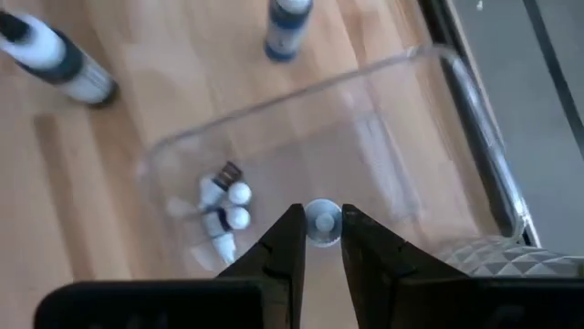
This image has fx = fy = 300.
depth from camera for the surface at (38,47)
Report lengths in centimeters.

Around 17.7 cm.

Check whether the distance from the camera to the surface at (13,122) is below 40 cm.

Yes.

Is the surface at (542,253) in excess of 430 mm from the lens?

No.

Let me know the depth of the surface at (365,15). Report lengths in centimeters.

Around 32.2 cm.

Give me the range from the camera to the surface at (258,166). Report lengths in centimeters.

Around 28.5 cm.

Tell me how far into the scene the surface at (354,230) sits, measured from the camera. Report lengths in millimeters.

Around 84 mm.

